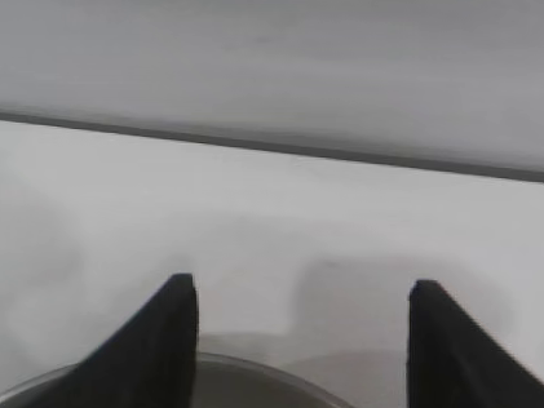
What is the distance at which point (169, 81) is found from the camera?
39.0 centimetres

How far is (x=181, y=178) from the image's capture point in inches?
14.70

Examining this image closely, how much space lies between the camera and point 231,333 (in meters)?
0.329

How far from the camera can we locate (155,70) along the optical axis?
1.251ft

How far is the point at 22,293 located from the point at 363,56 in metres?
0.220

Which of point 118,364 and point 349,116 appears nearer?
point 118,364

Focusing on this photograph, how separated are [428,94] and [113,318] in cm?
20.1

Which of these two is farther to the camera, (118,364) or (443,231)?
(443,231)

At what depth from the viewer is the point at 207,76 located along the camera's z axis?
37.6 centimetres

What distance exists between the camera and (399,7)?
28.9cm

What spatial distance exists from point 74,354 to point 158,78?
158 millimetres

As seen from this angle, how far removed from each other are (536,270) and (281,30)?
17.1cm

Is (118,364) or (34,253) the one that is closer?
(118,364)

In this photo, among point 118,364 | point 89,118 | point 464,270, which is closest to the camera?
point 118,364

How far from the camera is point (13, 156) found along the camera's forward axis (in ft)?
1.313

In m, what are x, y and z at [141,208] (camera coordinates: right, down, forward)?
(-0.072, 0.002, 0.372)

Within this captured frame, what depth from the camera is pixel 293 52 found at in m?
0.336

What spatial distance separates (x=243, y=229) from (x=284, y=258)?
29 millimetres

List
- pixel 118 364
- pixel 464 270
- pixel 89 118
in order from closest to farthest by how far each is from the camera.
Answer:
pixel 118 364, pixel 464 270, pixel 89 118

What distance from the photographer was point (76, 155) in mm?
393

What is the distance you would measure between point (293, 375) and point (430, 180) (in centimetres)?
12.0

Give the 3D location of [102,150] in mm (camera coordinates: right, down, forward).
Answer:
(-98, -32, 392)

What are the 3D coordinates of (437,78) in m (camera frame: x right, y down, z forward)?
(0.084, -0.064, 0.330)
